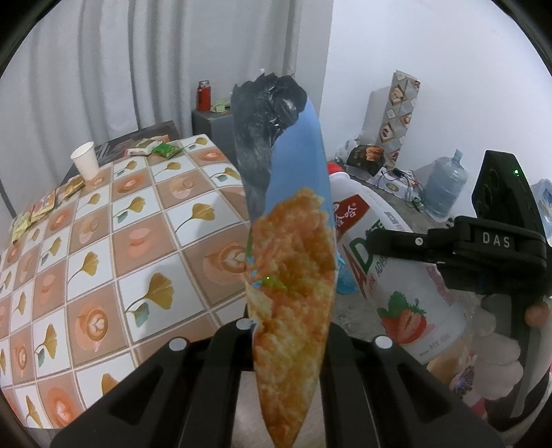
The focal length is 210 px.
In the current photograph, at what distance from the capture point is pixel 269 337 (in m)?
0.069

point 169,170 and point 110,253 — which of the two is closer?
point 110,253

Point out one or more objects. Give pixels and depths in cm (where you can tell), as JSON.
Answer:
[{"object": "water jug", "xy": [445, 186]}, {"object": "paper cup", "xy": [85, 160]}, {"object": "bottle", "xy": [397, 293], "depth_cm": 16.5}, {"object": "leaf-pattern cloth", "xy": [104, 241], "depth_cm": 24.8}, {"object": "blue snack bag", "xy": [293, 276], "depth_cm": 7.1}]

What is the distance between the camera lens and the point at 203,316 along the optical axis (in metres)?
0.193

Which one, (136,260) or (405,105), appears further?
(405,105)

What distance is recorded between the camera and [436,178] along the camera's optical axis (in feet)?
3.412

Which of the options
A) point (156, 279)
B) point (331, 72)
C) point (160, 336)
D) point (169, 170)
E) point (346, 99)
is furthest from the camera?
point (346, 99)

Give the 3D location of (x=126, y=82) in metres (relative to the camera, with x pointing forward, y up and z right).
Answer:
(0.622, 0.708, -0.708)

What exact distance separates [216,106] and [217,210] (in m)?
0.973

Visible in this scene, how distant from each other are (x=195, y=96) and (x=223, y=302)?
1267 mm

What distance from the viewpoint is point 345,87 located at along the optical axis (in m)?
1.126

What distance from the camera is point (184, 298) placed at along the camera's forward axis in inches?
8.05

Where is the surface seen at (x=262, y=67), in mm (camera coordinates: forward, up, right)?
(1131, 1127, -95)

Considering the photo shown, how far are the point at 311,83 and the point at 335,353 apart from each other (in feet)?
4.681

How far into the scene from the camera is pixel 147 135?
2.302 feet

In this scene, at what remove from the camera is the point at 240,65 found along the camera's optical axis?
104.1 centimetres

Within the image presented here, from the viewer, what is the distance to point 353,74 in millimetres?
1077

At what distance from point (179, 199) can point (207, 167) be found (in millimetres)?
114
